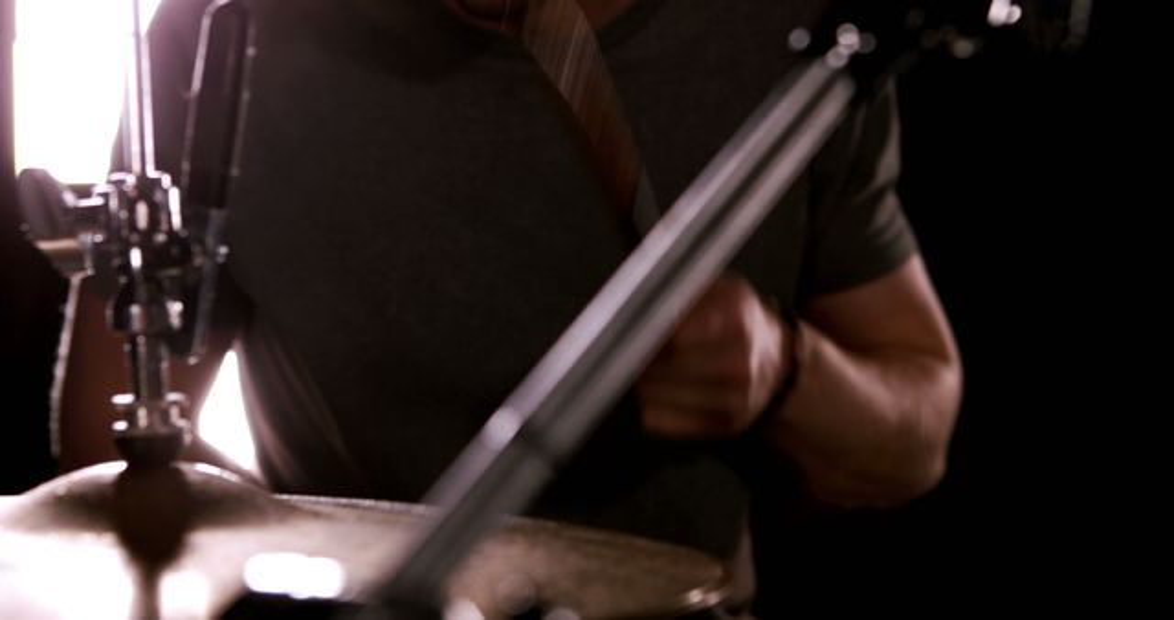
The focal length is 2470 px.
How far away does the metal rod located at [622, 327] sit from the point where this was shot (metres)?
1.58m
